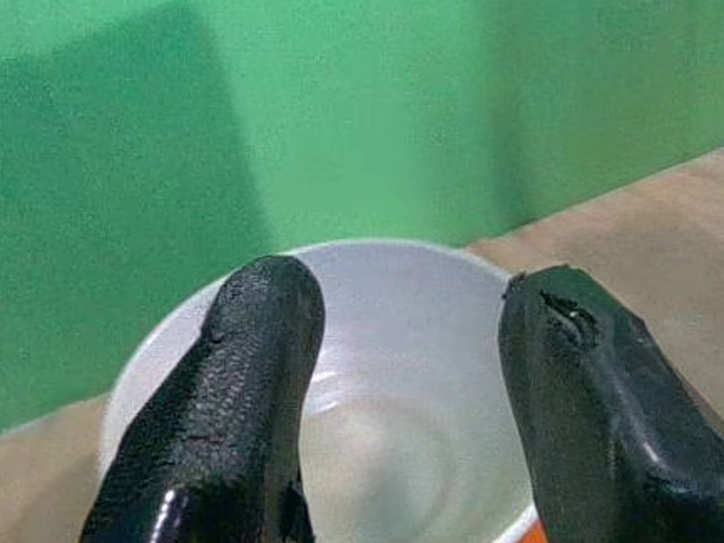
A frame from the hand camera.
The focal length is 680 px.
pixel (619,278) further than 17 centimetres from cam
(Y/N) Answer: Y.
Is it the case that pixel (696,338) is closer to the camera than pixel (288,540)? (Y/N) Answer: N.
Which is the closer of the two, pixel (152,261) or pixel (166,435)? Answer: Pixel (166,435).
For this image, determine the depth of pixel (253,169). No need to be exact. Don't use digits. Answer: Thirty-five centimetres.
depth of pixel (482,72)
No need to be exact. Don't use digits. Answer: Thirty-seven centimetres.
